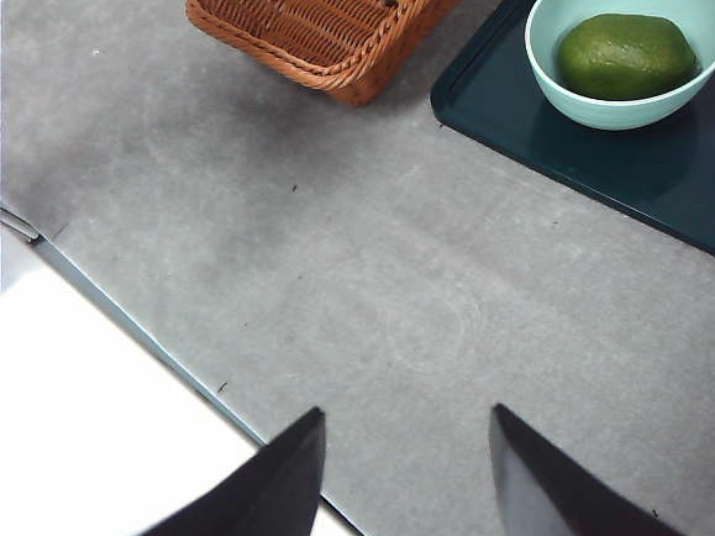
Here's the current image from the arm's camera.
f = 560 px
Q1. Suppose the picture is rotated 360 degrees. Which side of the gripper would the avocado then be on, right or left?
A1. Right

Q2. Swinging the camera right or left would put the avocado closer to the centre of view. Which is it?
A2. Right

